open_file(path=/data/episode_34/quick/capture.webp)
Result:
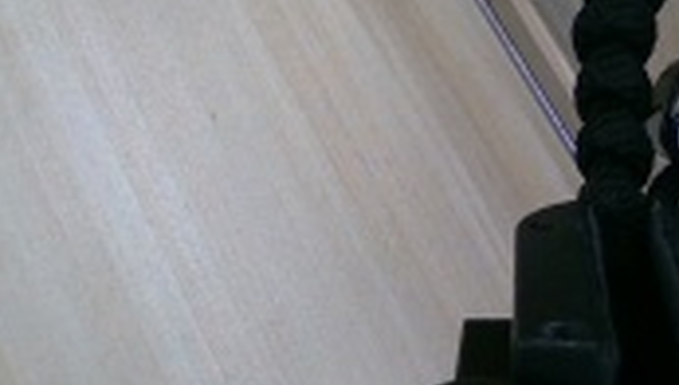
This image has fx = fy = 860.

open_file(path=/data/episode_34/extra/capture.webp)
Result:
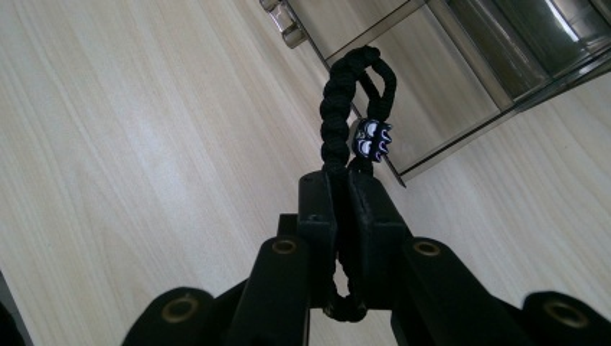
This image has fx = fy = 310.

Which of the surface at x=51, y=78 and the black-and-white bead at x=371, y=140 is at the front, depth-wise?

Should be the black-and-white bead at x=371, y=140.

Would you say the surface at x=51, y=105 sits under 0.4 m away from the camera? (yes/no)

Yes

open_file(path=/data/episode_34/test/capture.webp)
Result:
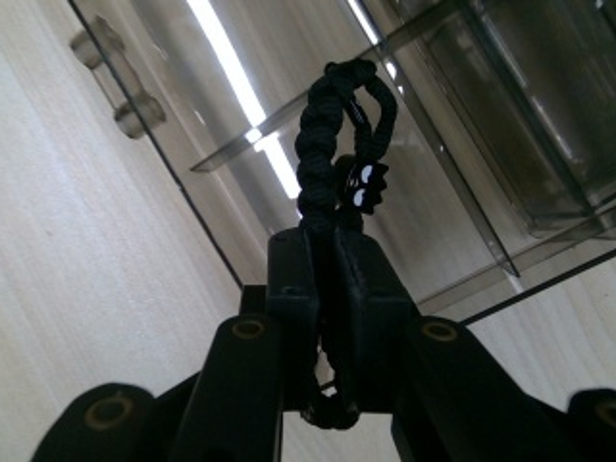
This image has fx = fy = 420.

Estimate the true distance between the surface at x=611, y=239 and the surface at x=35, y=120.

Just about 0.195 m.

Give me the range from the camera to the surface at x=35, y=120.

Estimated at 0.148 m.

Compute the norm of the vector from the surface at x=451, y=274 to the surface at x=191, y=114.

Roughly 0.115 m.

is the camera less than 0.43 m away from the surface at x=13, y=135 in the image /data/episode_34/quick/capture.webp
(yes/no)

Yes

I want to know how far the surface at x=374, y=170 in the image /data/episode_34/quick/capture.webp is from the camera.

0.185 m or so.

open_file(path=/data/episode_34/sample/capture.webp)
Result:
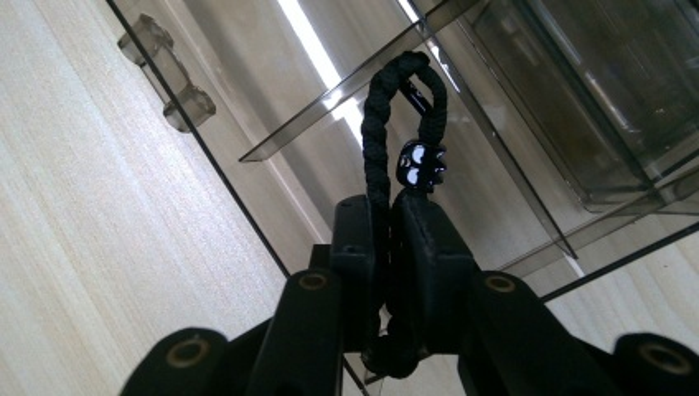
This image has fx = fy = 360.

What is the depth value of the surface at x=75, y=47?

It's 0.139 m away.

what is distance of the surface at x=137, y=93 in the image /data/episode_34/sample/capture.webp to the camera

Maybe 0.139 m.

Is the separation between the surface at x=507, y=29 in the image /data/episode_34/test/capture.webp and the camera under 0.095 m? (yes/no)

No

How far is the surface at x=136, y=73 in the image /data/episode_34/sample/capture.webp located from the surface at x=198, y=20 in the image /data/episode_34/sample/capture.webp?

They're about 0.032 m apart.

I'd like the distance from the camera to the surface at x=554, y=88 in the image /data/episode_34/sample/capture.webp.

Somewhere near 0.134 m.

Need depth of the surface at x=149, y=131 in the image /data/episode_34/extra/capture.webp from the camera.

About 0.199 m.

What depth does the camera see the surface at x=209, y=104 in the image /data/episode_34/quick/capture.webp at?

The surface at x=209, y=104 in the image /data/episode_34/quick/capture.webp sits about 0.194 m away.

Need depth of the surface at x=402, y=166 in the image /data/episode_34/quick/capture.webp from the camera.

Estimated at 0.184 m.

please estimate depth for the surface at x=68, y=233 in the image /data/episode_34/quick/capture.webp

About 0.199 m from the camera.

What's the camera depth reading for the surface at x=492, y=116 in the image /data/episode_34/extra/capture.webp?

That's 0.197 m.

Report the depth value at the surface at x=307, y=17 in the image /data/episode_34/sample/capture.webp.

Around 0.135 m.

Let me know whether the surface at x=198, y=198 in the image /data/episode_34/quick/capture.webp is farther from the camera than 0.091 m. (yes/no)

Yes

